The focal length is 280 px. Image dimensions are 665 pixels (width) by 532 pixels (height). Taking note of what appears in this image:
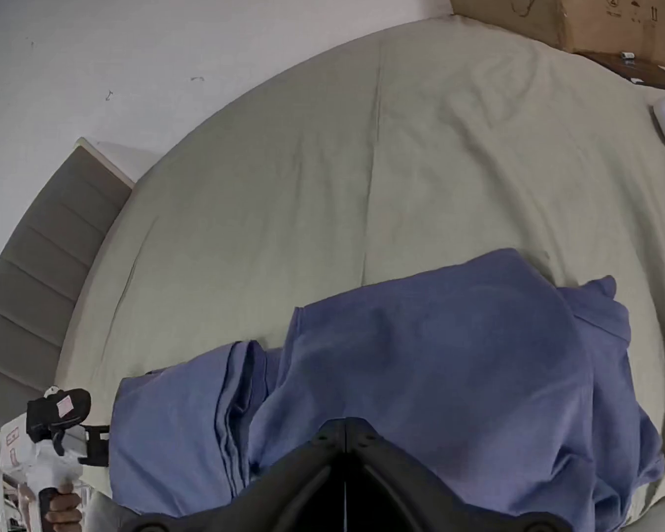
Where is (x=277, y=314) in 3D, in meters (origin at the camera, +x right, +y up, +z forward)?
(-0.046, -0.039, 0.229)

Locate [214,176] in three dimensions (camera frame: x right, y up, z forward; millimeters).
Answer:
(-219, 172, 485)

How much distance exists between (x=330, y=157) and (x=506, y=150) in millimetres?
197

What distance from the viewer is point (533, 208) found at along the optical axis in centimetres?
17.7

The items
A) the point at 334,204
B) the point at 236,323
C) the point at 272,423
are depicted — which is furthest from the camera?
the point at 334,204

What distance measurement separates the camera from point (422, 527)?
4.0cm

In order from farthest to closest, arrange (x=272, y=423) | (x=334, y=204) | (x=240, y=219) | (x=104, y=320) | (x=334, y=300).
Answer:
(x=104, y=320) > (x=240, y=219) > (x=334, y=204) > (x=334, y=300) > (x=272, y=423)

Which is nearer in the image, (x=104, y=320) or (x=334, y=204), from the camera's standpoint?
(x=334, y=204)

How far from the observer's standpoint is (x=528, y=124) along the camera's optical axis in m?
0.23

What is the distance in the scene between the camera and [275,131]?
0.47m

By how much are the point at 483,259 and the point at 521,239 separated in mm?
38

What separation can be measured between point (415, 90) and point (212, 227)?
1.149 ft

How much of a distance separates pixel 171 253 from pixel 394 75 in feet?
1.56

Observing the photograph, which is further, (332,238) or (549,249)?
(332,238)

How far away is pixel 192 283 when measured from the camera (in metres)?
0.32

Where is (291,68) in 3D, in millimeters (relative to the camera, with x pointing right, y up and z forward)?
(-143, 683, 816)

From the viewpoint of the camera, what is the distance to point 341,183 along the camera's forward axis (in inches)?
11.37

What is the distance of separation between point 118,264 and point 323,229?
0.58 m

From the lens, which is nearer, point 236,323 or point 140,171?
point 236,323

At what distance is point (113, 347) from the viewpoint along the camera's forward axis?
36.0 cm

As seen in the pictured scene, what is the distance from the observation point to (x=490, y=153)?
0.739 ft

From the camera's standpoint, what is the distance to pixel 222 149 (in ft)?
1.86

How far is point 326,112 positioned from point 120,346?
49.3cm
